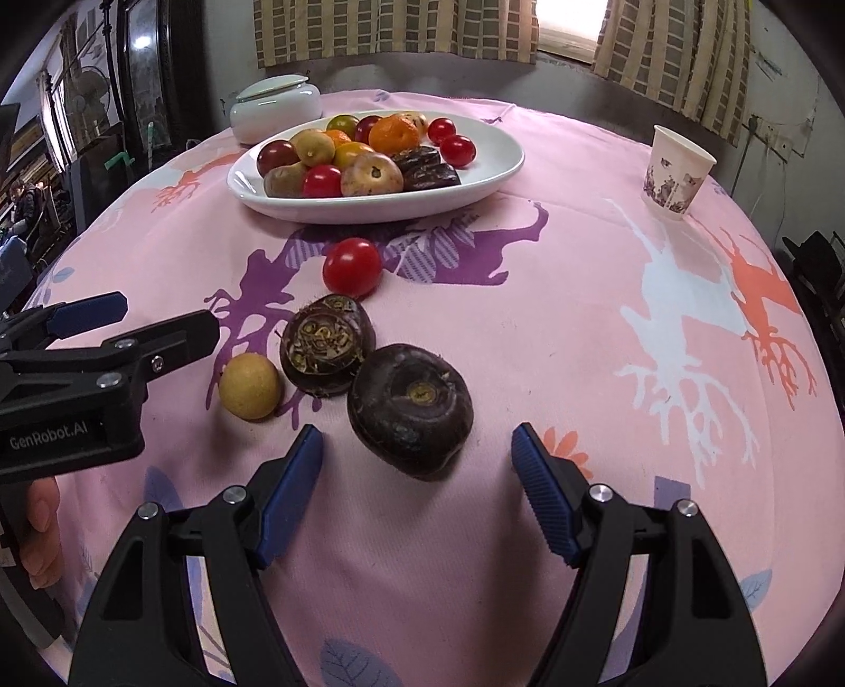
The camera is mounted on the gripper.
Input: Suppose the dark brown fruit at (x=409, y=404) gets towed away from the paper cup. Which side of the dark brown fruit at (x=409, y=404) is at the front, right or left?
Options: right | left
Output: left
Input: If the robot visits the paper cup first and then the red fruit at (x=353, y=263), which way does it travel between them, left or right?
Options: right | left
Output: left
